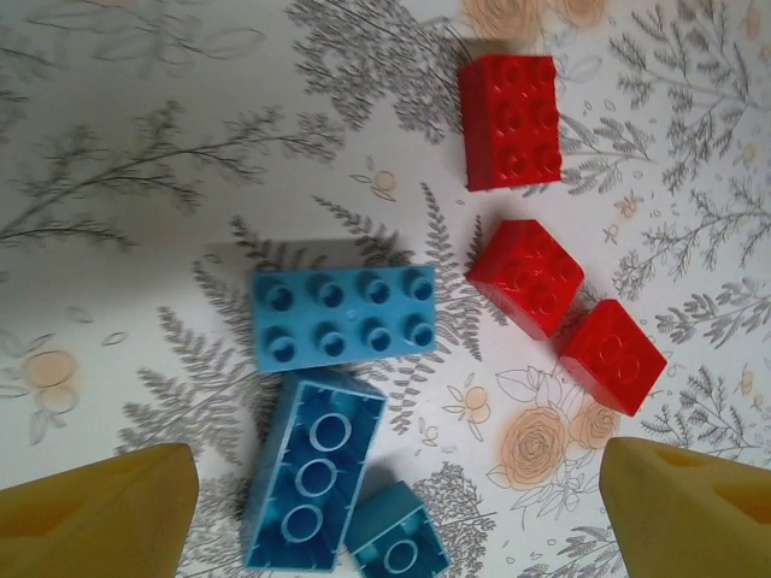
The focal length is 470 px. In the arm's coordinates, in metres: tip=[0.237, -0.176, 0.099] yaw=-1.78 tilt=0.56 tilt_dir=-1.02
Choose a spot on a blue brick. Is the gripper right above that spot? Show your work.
Blue brick: at (317, 318)
Spot straight below the gripper: (317, 384)
Offset right in the picture ≈ 0.002 m
Offset up in the picture ≈ 0.022 m
Picture right, in the arm's axes = (cos(yaw), sin(yaw)) = (cos(-1.78), sin(-1.78)) = (-0.208, -0.978)
Picture up, in the arm's axes = (-sin(yaw), cos(yaw)) = (0.978, -0.208)
Move = offset right × picture right + offset up × picture up = 0.002 × (-0.208, -0.978) + 0.022 × (0.978, -0.208) = (0.021, -0.007) m
Goal = tip + move = (0.237, -0.176) + (0.021, -0.007) = (0.258, -0.183) m
Length of the move = √(0.021² + (-0.007)²) = 0.022 m
Lined up (within 0.02 m)? 0.022 ≥ 0.02, so no
